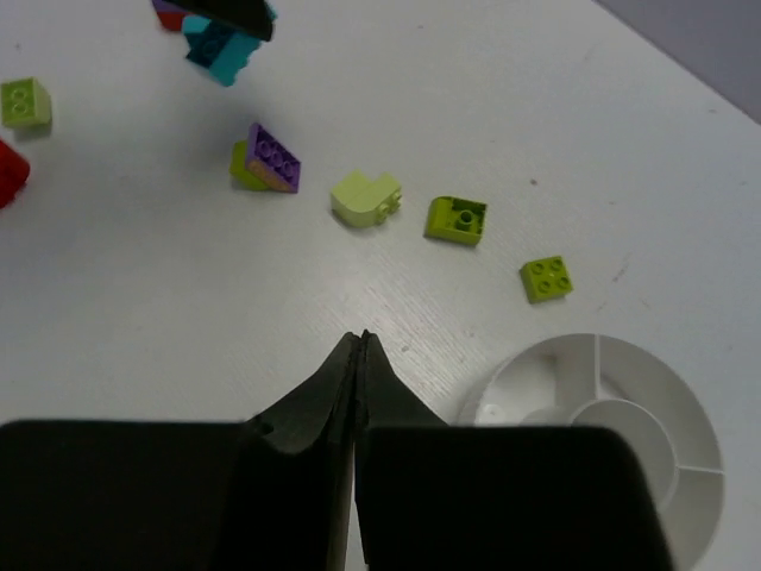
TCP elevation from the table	0.23 m
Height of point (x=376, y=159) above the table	0.00 m
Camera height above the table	0.38 m
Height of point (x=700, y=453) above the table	0.08 m
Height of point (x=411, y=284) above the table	0.00 m
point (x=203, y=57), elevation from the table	0.12 m
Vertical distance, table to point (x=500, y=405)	0.03 m
